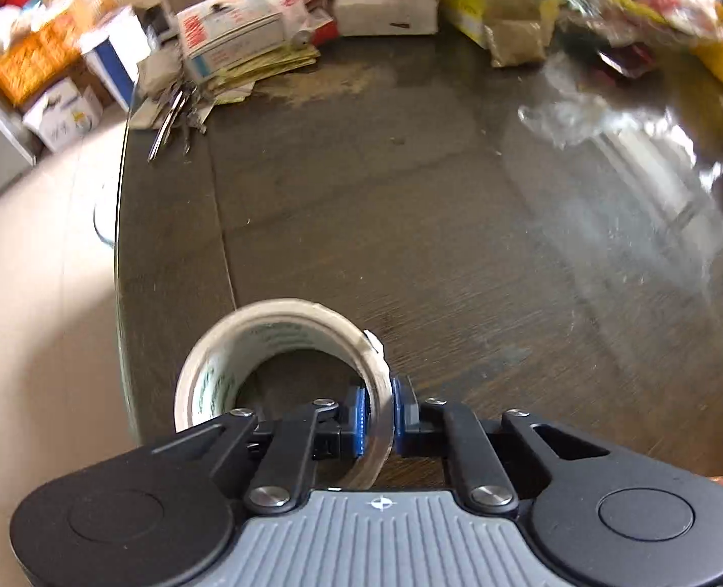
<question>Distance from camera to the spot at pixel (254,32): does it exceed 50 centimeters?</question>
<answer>nope</answer>
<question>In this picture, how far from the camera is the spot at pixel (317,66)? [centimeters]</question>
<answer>30.3</answer>
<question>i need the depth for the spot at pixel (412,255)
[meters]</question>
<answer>0.220</answer>
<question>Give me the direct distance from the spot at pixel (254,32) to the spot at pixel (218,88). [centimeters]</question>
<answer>6.2</answer>
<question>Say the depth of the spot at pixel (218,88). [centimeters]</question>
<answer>29.2</answer>
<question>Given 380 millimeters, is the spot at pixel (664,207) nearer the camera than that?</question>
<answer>yep</answer>
